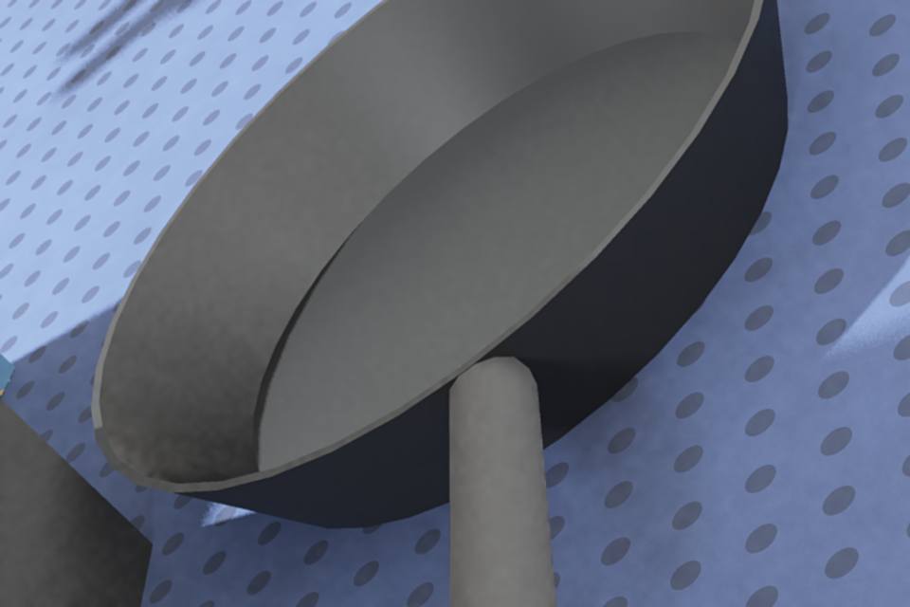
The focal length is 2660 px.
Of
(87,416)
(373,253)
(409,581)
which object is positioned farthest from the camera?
(87,416)

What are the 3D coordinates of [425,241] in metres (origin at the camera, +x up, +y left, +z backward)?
(0.019, 0.009, -0.808)

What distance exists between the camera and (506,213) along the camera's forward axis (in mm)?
786

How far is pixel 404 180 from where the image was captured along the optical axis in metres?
0.849

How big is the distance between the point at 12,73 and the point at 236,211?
1.339ft

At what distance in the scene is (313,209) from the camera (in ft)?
2.780

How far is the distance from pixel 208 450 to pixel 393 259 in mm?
88

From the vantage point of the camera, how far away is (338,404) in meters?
0.769

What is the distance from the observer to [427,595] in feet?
2.208

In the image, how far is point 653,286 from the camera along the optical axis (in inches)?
26.23

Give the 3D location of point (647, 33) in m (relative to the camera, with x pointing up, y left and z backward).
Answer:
(0.082, -0.059, -0.809)

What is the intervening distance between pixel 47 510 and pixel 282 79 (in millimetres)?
285

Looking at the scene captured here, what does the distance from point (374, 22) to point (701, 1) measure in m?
0.121

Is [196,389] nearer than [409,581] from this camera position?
No

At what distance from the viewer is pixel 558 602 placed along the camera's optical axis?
633 mm

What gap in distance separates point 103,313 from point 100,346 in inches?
0.88

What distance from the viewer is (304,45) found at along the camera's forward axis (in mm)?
1004

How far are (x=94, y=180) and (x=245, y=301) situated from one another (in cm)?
23.7

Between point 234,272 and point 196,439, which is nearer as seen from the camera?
point 196,439

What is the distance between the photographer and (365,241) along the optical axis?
836 millimetres

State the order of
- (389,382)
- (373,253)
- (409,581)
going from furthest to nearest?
(373,253) → (389,382) → (409,581)

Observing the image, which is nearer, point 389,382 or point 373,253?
point 389,382

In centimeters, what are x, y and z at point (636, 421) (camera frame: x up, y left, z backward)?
(-3.0, -4.6, -66.7)
